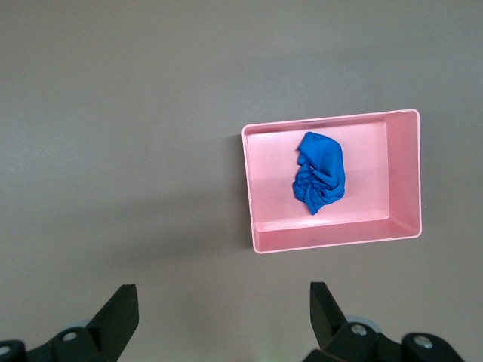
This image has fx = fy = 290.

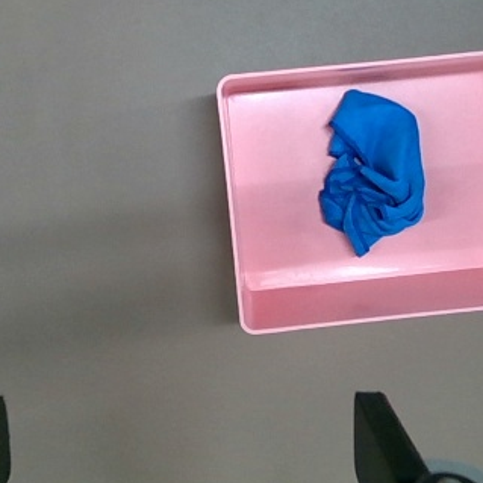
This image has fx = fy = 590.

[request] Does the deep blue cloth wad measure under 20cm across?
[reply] yes
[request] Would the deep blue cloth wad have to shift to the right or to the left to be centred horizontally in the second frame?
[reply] left
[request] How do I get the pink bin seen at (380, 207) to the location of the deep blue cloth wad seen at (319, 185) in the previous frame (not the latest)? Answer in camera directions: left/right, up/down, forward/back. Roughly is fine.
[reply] 15cm left / 5cm up / 5cm back
